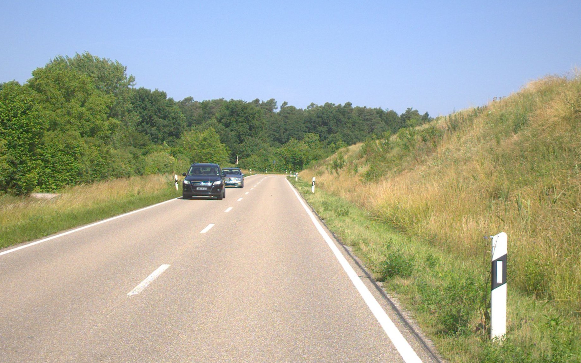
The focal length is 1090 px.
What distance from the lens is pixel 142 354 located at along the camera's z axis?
8.65 meters

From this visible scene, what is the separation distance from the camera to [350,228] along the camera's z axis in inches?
998

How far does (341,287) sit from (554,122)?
66.5 ft

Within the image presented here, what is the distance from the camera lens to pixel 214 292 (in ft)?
42.1

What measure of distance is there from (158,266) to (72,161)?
57.9 meters

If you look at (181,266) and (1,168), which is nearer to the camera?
(181,266)

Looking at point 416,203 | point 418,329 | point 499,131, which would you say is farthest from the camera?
point 499,131

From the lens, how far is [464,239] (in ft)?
65.9

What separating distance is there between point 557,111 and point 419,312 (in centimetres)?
2115

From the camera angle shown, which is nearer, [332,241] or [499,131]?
[332,241]

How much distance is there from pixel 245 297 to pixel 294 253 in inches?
241

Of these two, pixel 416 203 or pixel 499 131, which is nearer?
pixel 416 203

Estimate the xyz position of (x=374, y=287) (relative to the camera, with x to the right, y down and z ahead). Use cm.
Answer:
(105, 131, 1351)

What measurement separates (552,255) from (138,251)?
7526 millimetres

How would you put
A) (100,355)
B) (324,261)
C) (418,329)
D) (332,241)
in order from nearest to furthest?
(100,355)
(418,329)
(324,261)
(332,241)

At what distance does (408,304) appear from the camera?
479 inches

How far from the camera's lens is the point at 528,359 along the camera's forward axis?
714 centimetres

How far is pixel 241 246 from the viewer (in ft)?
65.2

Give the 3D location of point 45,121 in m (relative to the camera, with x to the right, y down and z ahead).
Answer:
(-12.55, -3.05, 55.76)

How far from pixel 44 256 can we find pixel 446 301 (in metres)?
7.82

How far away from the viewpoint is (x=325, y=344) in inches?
364

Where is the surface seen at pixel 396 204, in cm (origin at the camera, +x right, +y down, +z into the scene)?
(287, 63, 2958)

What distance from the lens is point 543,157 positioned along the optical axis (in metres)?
27.3
